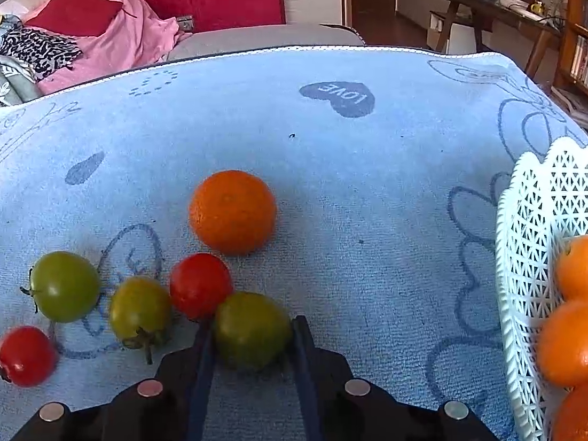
If I'm looking into the lens and want the green tomato at <62, 278> moved next to the green fruit at <252, 329>, do I move it to my right or left?
left
If the arm picks up objects in order from the left of the image to the right, which does it grab first, the green fruit at <252, 329> or the green tomato at <62, 278>?
the green tomato
